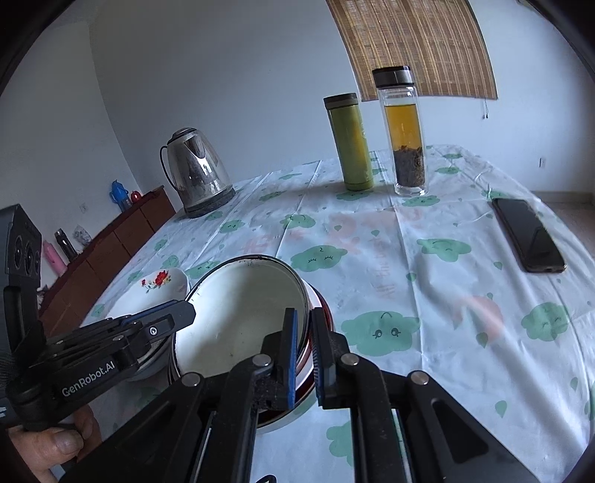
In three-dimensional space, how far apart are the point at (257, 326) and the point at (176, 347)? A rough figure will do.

0.06m

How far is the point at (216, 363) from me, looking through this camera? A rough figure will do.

0.14m

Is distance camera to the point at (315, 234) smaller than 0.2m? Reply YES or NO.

NO

